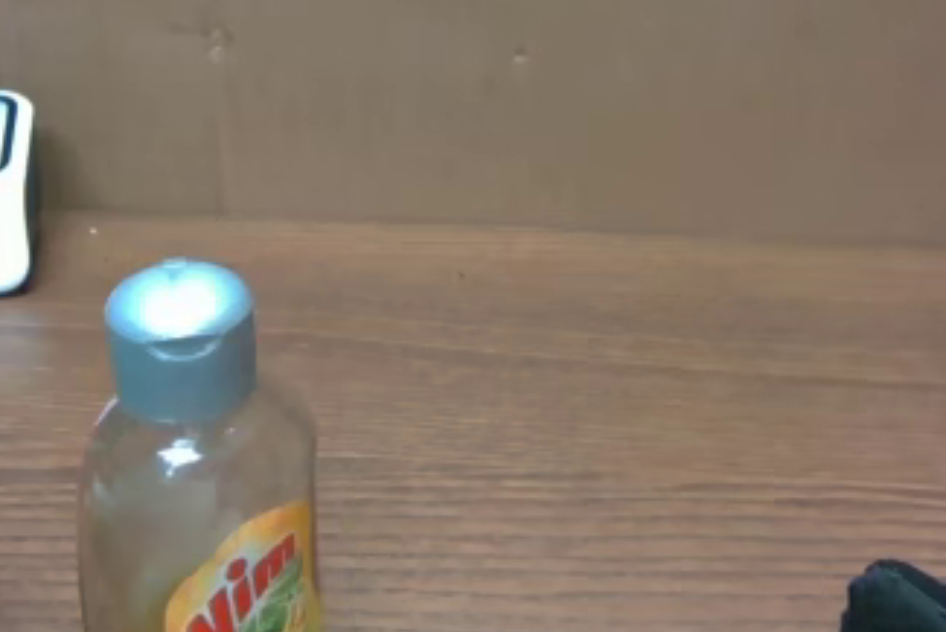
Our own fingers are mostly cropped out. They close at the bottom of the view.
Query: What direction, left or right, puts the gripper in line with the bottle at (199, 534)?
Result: left
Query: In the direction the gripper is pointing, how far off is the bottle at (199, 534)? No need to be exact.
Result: 9 centimeters
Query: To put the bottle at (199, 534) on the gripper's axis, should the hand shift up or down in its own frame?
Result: down
